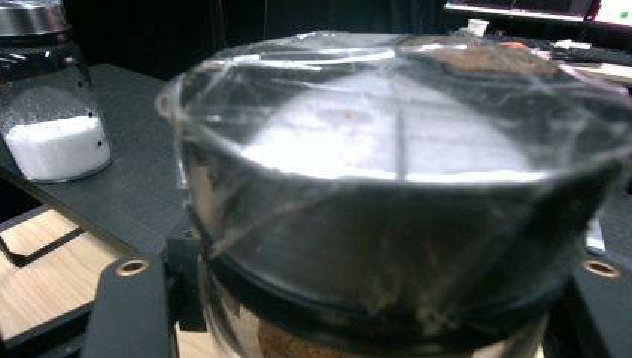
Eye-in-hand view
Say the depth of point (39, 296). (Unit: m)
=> 0.391 m
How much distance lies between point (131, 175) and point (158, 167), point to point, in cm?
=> 2.1 cm
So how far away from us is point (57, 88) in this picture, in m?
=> 0.241 m
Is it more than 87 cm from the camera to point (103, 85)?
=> No
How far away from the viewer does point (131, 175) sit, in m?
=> 0.255 m
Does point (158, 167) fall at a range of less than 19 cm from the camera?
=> No
